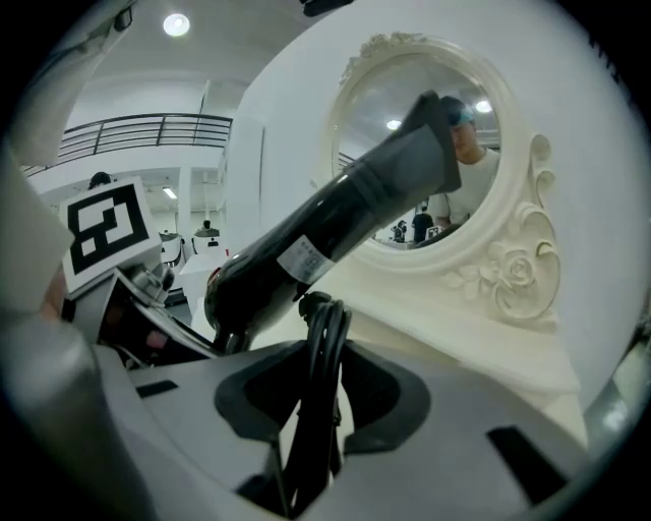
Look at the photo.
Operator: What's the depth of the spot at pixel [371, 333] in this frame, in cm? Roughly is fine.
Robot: It's about 33 centimeters away.
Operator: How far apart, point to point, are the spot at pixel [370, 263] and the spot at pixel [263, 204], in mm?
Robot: About 925 millimeters apart.
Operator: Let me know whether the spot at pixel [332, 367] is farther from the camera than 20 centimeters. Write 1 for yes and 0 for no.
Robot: 0
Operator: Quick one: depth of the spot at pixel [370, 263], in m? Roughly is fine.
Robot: It's roughly 0.36 meters from the lens.
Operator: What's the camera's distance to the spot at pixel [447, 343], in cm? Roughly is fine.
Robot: Approximately 16 centimeters.
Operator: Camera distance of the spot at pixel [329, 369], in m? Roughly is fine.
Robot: The depth is 0.09 meters.
